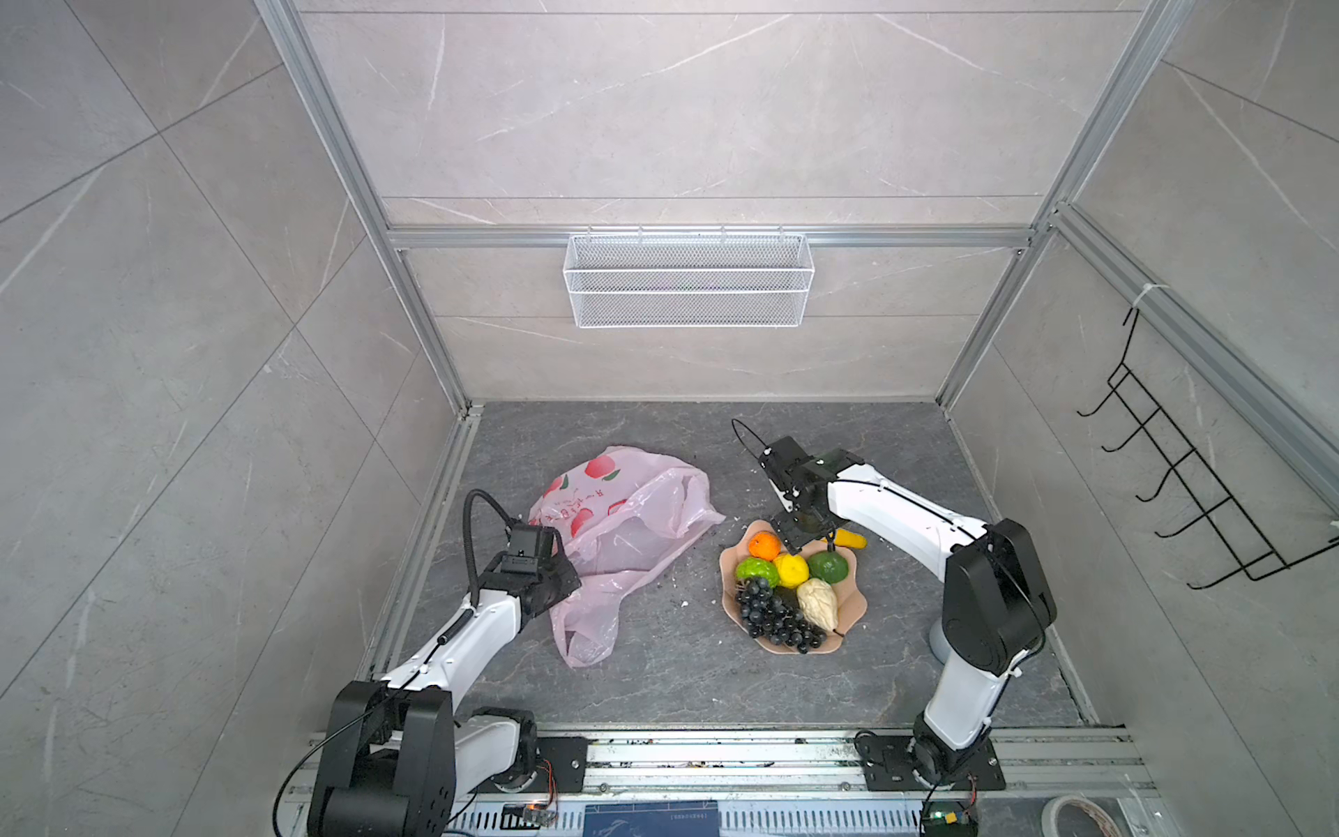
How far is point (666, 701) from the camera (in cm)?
81.2
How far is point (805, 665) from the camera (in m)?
0.848
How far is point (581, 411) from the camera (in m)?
1.213
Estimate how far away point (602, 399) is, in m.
1.249
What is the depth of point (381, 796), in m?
0.408
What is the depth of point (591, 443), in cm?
115.5
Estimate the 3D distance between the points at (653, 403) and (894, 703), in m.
0.777
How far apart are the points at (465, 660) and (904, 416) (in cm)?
106.3
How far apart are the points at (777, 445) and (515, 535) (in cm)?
39.6
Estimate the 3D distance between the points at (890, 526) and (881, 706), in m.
0.406
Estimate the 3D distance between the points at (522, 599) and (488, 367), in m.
0.724
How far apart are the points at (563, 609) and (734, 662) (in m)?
0.298
